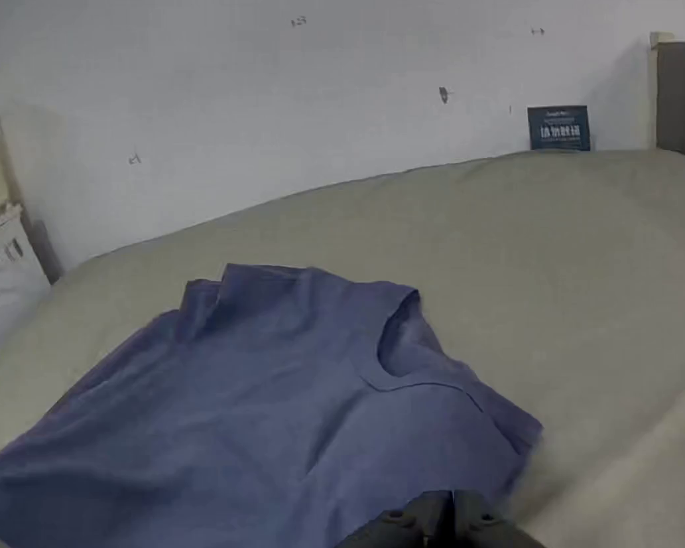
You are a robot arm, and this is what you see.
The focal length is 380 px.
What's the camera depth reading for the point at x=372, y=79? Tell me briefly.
92.7 centimeters from the camera.
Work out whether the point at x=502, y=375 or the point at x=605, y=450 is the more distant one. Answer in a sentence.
The point at x=502, y=375 is the more distant one.
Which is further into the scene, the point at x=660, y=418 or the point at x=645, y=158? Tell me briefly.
The point at x=645, y=158, by depth.
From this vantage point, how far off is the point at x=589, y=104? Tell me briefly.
Estimated at 82.9 centimeters.
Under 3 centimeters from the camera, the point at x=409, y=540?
Nope
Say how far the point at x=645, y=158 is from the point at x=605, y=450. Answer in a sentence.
The distance is about 74.5 centimeters.
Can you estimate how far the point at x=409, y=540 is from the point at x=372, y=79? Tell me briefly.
Estimated: 103.4 centimeters.
